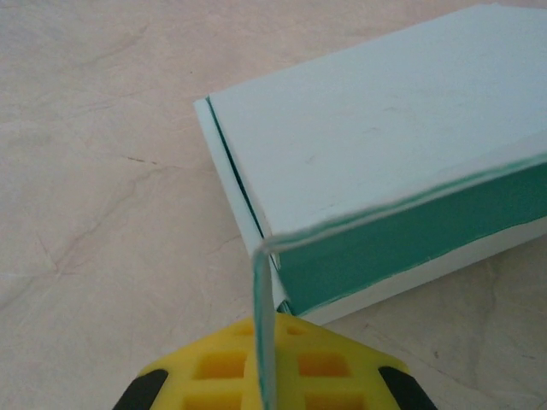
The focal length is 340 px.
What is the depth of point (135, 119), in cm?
20.3
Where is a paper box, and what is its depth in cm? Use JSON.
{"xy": [382, 161], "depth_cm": 9.5}
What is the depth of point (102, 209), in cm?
16.6
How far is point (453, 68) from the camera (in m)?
0.118
